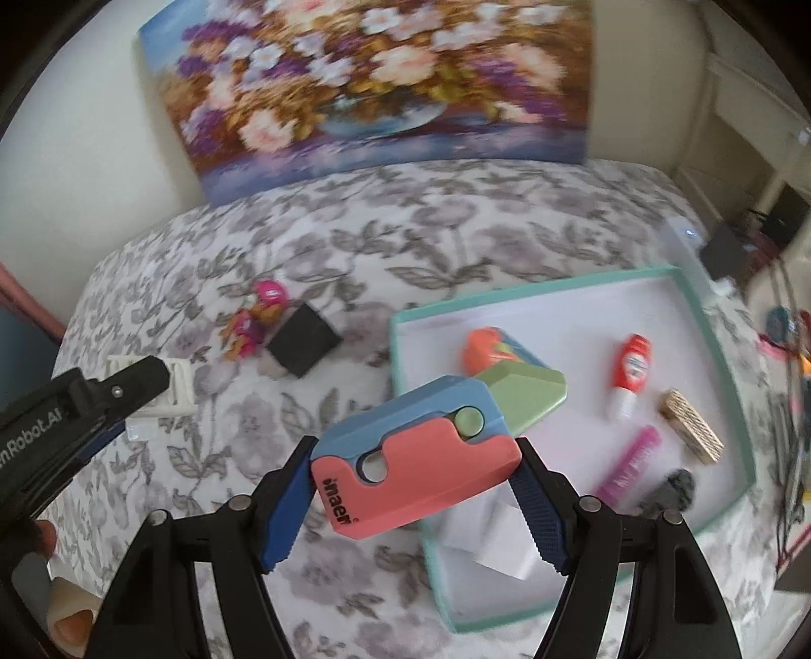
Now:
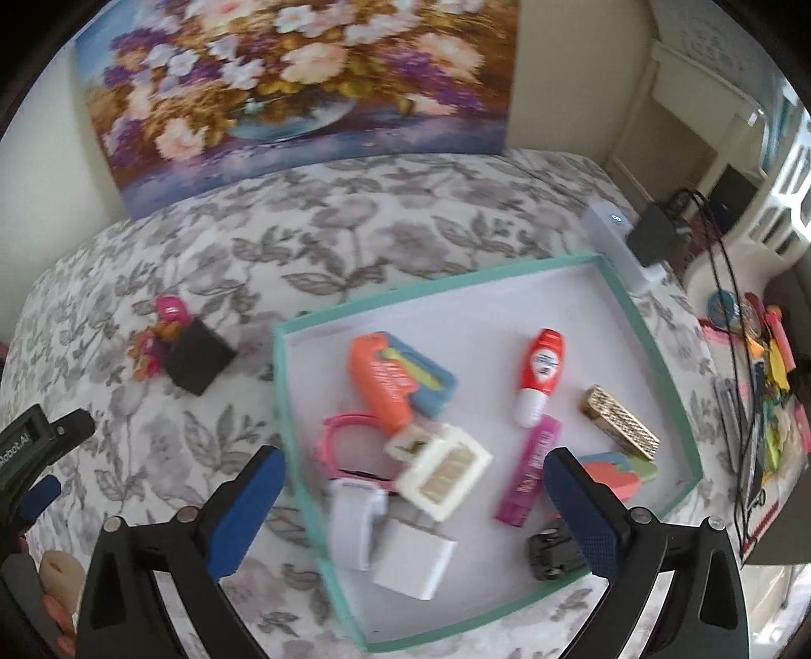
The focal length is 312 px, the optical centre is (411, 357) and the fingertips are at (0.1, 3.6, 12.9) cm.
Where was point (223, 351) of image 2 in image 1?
[331, 335]
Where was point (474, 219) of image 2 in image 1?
[565, 226]
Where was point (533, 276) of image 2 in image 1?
[623, 284]
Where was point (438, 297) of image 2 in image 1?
[542, 299]
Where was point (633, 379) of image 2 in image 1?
[703, 386]
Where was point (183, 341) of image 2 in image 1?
[291, 324]
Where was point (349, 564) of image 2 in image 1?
[461, 544]
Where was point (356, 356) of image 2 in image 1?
[474, 348]
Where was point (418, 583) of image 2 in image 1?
[520, 563]
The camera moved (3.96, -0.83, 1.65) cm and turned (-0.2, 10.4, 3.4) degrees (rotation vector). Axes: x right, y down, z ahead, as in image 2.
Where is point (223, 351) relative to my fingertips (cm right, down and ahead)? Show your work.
Match in image 1: (331, 335)
Lens distortion: too large to triangulate
Estimated depth ≈ 21.6 cm
Right of the camera ≈ -14.9 cm
Down from the camera ≈ -0.5 cm
Offset = (right, down, depth) - fingertips = (-14.9, -0.5, 21.6) - (0.1, 3.6, 12.9) = (-15.0, -4.1, 8.7) cm
If I closed now, would that point be between the fingertips? no
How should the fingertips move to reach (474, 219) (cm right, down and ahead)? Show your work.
Match in image 1: (565, 226)
Lens distortion: too large to triangulate
Estimated depth ≈ 29.8 cm
Right of the camera ≈ 6.6 cm
Down from the camera ≈ -14.4 cm
Offset = (right, down, depth) - fingertips = (6.6, -14.4, 29.8) - (0.1, 3.6, 12.9) = (6.5, -18.0, 16.9) cm
If I closed now, would that point be between the fingertips? no
